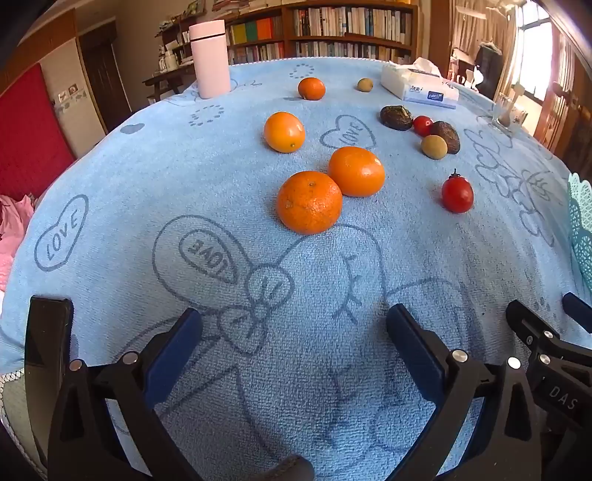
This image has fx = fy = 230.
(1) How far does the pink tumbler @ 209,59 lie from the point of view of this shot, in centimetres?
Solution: 27.8 cm.
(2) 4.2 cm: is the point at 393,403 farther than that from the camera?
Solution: Yes.
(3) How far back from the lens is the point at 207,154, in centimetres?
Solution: 19.8 cm.
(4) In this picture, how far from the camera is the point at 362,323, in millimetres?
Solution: 105 mm.
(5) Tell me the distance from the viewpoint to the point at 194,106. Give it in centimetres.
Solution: 28.5 cm.
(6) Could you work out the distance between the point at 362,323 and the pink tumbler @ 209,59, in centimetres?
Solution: 43.7 cm.
